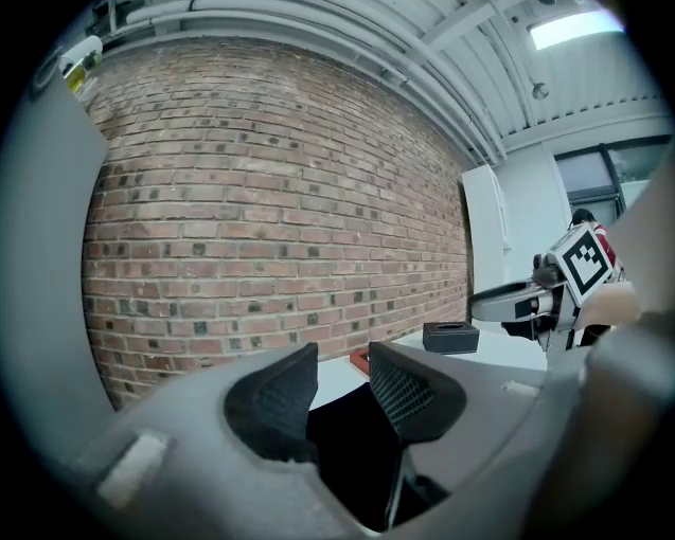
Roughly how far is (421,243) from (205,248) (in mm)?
960

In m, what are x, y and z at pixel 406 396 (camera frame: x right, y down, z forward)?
(0.032, 0.060, 0.061)

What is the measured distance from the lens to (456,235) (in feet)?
3.428

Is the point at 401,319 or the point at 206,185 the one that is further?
the point at 401,319

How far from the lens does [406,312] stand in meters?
0.761

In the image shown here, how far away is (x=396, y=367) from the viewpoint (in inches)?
2.77

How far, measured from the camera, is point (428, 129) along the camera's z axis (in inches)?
38.56

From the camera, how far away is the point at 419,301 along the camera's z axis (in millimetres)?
811

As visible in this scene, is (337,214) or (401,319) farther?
(401,319)

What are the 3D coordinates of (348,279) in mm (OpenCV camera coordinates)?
(40, 34, 607)

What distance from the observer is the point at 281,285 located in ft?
1.625

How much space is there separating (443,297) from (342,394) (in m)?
0.906

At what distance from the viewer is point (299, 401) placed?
77mm

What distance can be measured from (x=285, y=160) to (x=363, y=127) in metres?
0.499

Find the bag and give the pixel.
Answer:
[354, 449]

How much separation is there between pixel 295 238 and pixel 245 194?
0.713ft

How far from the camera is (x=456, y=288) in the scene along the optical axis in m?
1.034

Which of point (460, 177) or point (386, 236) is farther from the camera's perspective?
point (460, 177)
